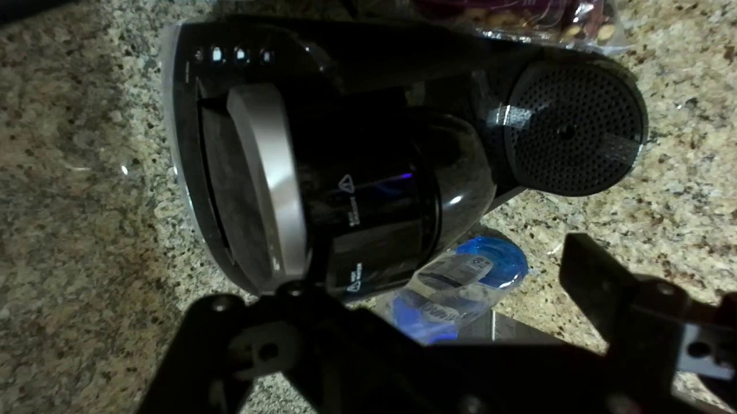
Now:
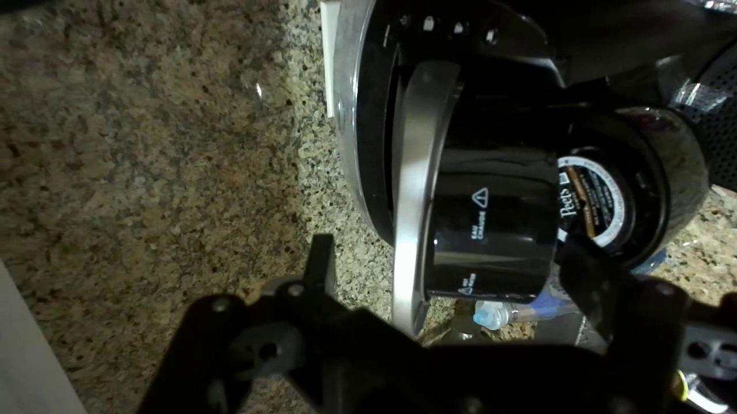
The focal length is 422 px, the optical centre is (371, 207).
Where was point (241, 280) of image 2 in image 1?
[99, 363]
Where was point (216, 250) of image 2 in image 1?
[61, 331]
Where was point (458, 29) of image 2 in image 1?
[240, 54]
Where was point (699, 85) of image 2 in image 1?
[510, 107]
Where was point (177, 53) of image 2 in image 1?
out of view
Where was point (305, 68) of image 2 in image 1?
[150, 126]
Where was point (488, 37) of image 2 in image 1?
[265, 58]
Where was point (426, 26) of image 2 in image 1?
[215, 57]
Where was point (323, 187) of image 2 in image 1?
[190, 247]
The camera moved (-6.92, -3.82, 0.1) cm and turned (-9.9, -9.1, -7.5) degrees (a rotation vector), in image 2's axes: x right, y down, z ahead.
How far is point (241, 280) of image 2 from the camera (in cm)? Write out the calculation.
Same point in image 1: (99, 363)
Lens distortion: small
Without the rotation = (99, 363) rotated by (9.9, 9.1, 7.5) degrees = (183, 247)
Shift in x = 183 − 241 = -58 px
Pixels from centre = 183 − 371 = -188 px
Depth = (focal length × move right − pixels from centre × move ahead) ÷ shift = (422 × (-6.92) − (-188) × 0.1) ÷ (-58) = (-2920.24 − (-18.8)) ÷ (-58) = -2901.44 ÷ (-58) = 50.0 cm
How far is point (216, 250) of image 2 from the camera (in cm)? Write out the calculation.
Same point in image 1: (61, 331)
Lens distortion: small
Without the rotation = (61, 331) rotated by (9.9, 9.1, 7.5) degrees = (153, 215)
Shift in x = 153 − 216 = -63 px
Pixels from centre = 153 − 371 = -218 px
Depth = (focal length × move right − pixels from centre × move ahead) ÷ shift = (422 × (-6.92) − (-218) × 0.1) ÷ (-63) = (-2920.24 − (-21.8)) ÷ (-63) = -2898.44 ÷ (-63) = 46.0 cm
